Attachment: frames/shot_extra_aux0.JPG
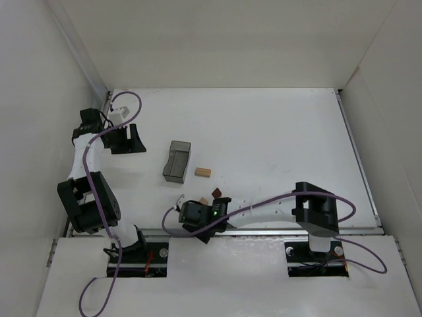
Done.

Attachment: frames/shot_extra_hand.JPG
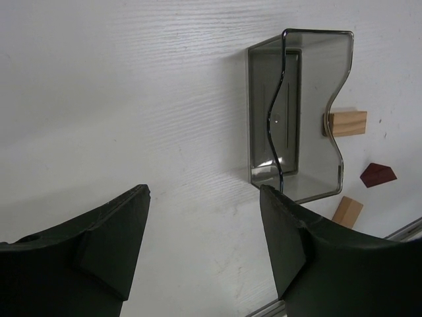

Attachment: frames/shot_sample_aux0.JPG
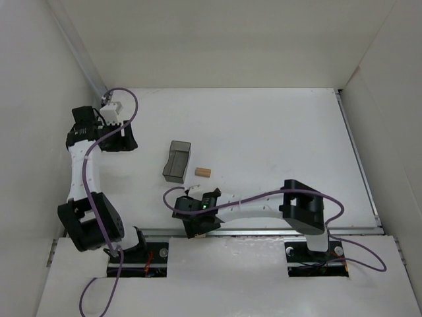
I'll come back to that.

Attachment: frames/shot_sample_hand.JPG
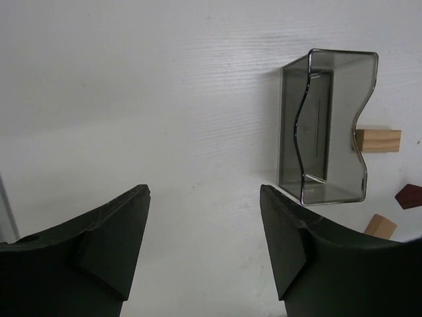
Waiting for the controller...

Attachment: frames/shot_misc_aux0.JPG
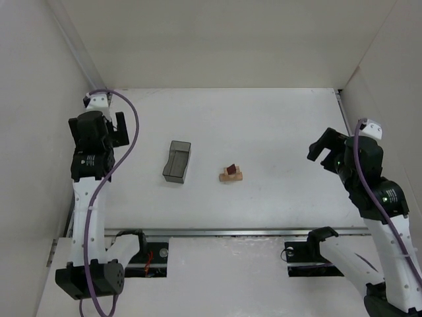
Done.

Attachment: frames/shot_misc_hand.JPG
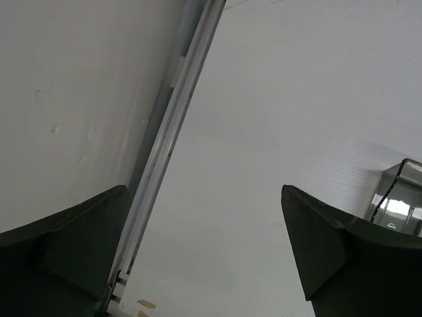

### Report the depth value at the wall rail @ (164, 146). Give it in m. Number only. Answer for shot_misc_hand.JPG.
0.470

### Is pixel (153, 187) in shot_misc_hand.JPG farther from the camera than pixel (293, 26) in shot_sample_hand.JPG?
Yes

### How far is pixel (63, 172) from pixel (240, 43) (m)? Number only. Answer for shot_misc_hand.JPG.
0.368

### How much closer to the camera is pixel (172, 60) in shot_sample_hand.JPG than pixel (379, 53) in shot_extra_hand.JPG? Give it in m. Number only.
0.054

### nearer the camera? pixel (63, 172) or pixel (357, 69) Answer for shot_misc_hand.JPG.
pixel (63, 172)

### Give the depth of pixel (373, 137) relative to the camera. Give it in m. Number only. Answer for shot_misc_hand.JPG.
0.396

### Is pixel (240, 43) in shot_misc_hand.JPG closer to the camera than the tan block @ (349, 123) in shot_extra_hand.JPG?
No

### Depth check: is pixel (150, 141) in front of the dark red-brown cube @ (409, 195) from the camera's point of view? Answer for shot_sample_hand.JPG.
Yes

